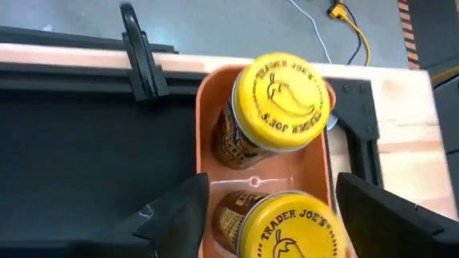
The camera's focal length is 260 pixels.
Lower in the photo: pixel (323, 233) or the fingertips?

pixel (323, 233)

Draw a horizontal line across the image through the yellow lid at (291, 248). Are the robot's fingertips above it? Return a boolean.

true

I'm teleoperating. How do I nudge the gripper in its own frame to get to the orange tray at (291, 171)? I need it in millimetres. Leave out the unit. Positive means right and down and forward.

23, 50, 112

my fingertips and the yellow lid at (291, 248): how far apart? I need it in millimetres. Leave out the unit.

30

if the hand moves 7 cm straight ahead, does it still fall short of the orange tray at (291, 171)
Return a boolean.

true

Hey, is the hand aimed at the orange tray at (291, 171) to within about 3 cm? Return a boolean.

false

